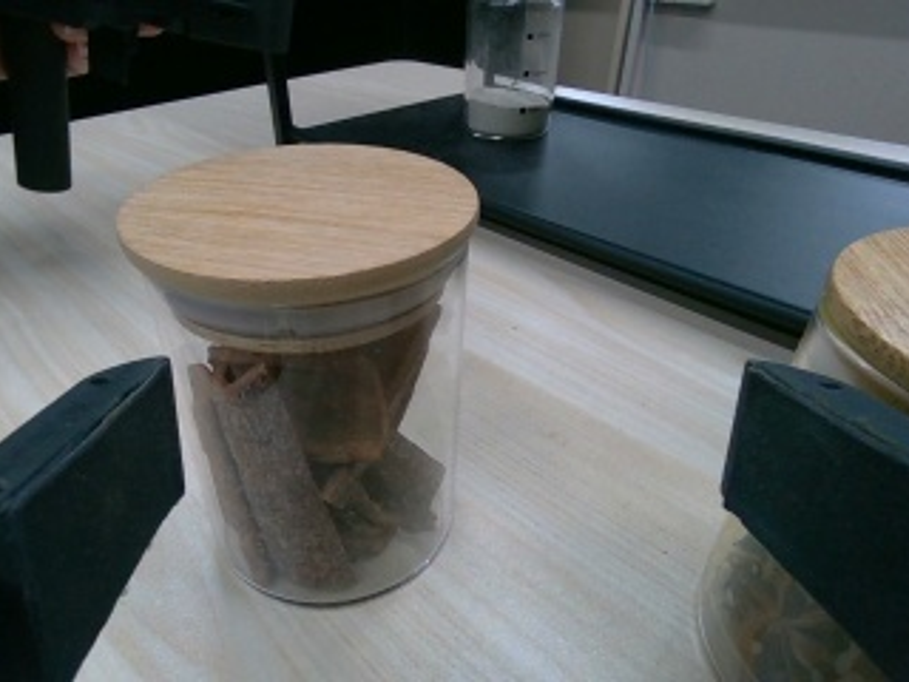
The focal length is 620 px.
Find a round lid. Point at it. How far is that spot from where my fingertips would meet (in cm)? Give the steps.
Where the fingertips would meet: at (442, 378), depth ~ 11.2 cm
Round lid: at (305, 223), depth ~ 11.0 cm
Ahead = object depth - fingertip depth = 11.0 - 11.2 = -0.2 cm
Right of the fingertips ~ -2.5 cm
Down from the fingertips ~ -2.8 cm
Straight-line distance = sqrt(ahead**2 + right**2 + down**2) = sqrt((-0.2)**2 + (-2.5)**2 + (-2.8)**2) = 3.8 cm
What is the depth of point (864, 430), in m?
0.069
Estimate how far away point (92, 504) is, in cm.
6.9
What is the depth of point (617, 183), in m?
0.340
